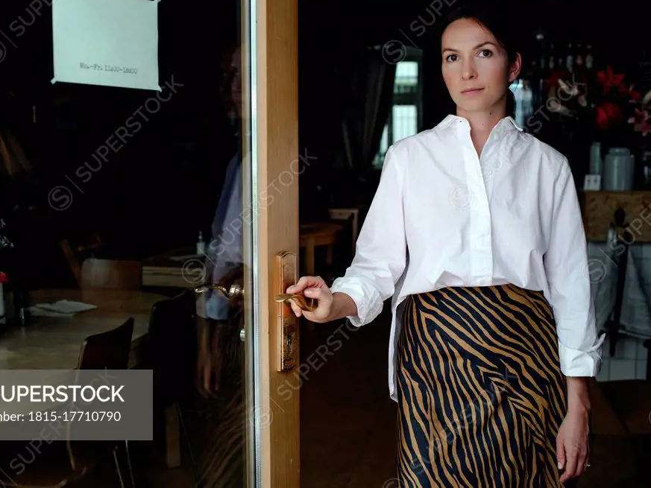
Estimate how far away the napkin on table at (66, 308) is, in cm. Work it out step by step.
Edges: (28, 308), (96, 308)
True span ≈ 24.9 cm
Apparent span = 96 - 28 = 68 px
Focal length ≈ 740 px
Depth = focal length × true span / apparent span = 740 × 24.9 / 68 = 271.0 cm
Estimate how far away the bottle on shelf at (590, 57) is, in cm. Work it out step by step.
Edges: (589, 45), (589, 69)
True span ≈ 21.9 cm
Apparent span = 69 - 45 = 24 px
Depth = focal length × true span / apparent span = 740 × 21.9 / 24 = 675.2 cm
